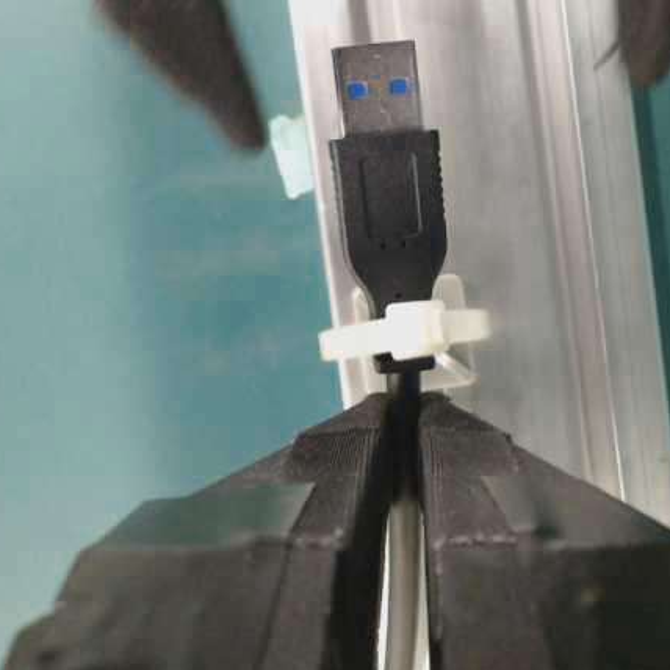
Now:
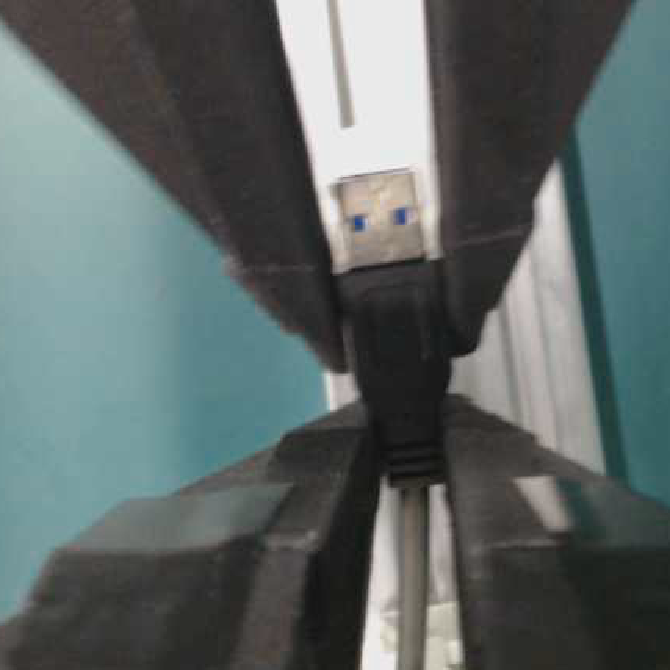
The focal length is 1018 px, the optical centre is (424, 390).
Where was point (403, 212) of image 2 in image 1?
moved
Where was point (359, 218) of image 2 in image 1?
moved
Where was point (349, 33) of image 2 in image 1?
out of view
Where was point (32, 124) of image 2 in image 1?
out of view
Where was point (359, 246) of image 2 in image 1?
moved
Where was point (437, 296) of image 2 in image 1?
moved
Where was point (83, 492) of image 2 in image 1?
[3, 166]
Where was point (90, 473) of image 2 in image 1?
[9, 143]
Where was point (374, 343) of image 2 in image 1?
moved
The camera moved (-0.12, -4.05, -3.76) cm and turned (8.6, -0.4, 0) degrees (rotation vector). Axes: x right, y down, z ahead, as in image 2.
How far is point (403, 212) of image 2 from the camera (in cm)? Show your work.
Same point in image 1: it moved, so can't triangulate
Depth by eye ≈ 15.3 cm
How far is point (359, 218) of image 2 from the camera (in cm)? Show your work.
Same point in image 1: it moved, so can't triangulate
Depth by eye ≈ 15.2 cm
